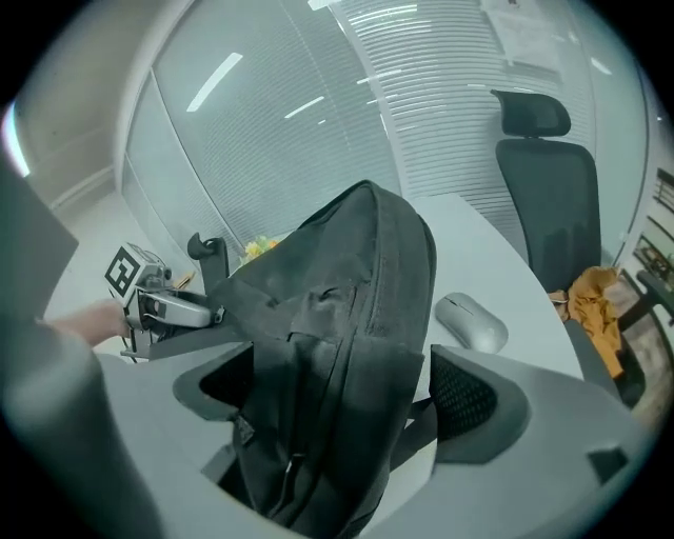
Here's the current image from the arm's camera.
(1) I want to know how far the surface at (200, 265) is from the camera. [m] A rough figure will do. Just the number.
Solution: 0.99
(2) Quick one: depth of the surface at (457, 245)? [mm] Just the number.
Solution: 304
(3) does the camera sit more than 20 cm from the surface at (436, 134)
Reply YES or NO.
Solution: YES
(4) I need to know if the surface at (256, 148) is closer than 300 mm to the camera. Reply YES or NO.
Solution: NO
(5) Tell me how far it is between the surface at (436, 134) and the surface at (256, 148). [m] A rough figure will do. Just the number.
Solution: 0.74
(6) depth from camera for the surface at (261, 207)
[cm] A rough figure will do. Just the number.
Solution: 79
